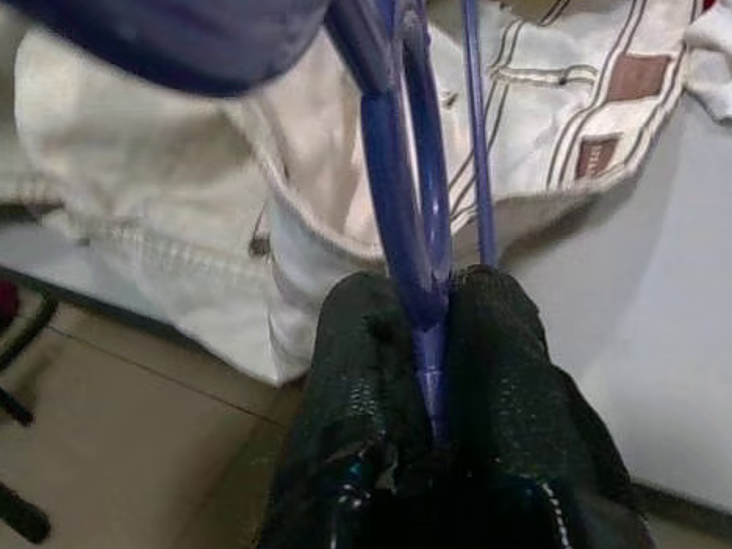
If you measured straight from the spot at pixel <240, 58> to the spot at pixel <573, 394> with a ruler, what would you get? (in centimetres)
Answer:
4.7 centimetres
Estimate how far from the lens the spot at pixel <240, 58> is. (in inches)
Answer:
1.9 inches
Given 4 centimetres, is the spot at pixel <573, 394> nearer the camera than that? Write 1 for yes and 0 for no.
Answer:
0
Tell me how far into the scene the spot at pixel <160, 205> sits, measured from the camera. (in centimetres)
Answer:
26.3 centimetres
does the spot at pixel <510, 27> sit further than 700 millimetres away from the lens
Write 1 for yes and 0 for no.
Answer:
0
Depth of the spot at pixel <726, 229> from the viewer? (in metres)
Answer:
0.208 metres
